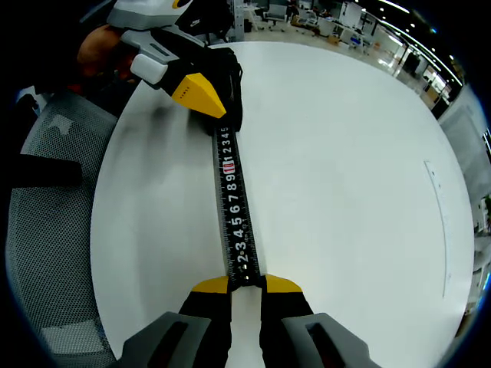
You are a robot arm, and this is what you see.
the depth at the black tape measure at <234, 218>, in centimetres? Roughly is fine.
12 centimetres
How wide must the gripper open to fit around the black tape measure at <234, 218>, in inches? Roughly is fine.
1 inch
